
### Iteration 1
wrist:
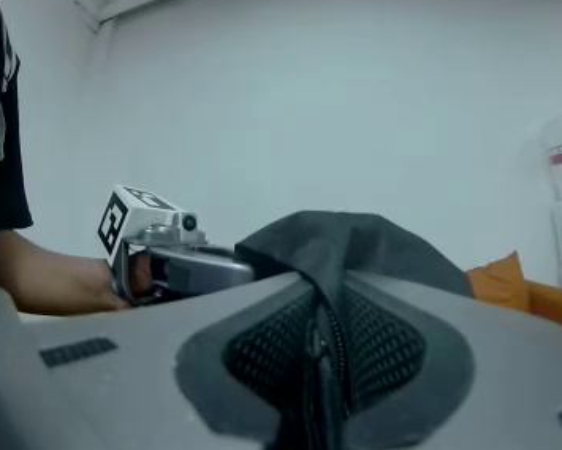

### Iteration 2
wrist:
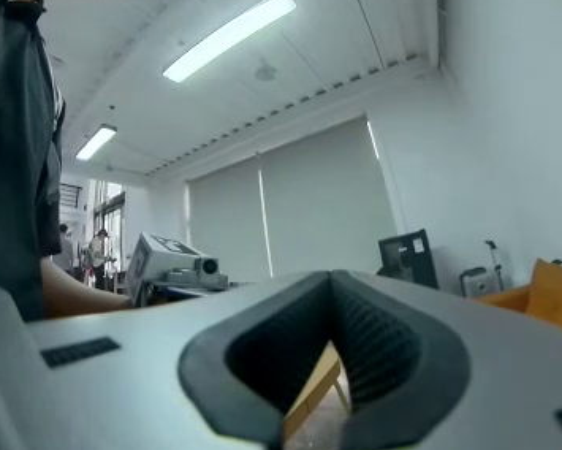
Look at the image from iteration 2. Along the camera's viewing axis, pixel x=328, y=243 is 266 cm out.
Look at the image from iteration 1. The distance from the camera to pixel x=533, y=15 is 71 cm.
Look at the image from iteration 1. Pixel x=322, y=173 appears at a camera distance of 113 cm.
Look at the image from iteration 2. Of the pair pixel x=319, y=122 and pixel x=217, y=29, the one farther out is pixel x=319, y=122.
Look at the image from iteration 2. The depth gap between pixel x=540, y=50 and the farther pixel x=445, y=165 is 146 cm.
